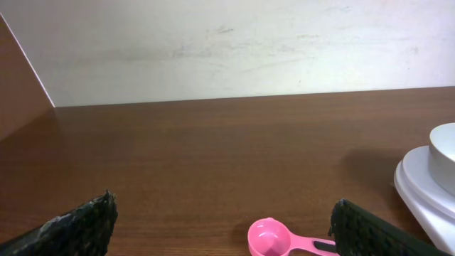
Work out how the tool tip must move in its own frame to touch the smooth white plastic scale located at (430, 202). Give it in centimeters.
Right 22 cm / down 11 cm / forward 12 cm.

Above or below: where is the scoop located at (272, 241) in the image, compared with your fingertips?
Below.

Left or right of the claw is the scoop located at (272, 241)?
Right.

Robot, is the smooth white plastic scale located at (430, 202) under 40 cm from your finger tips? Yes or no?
Yes.

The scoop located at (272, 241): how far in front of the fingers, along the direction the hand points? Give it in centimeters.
Approximately 10 cm.

